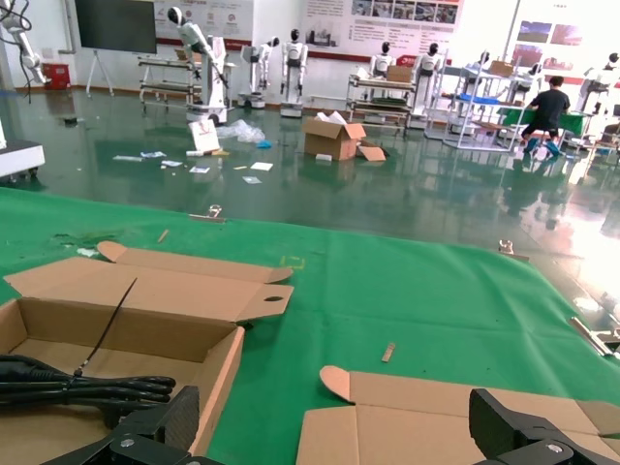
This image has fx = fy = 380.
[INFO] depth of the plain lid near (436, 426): 35 cm
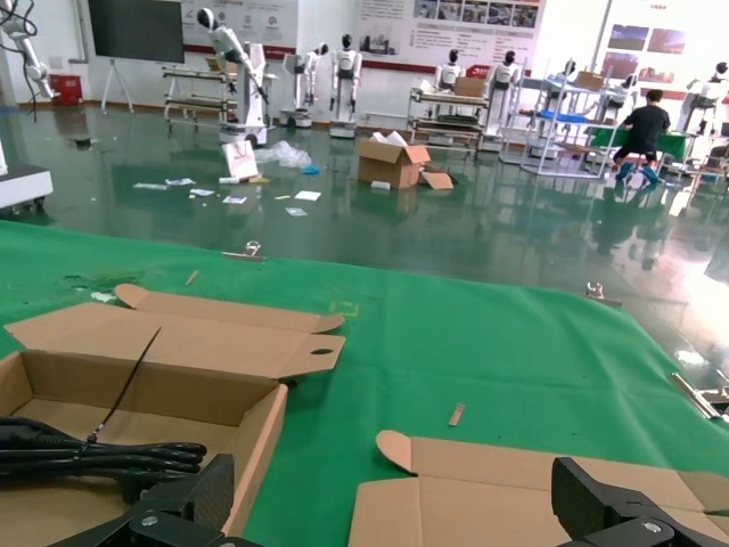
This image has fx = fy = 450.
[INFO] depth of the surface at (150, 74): 534 cm
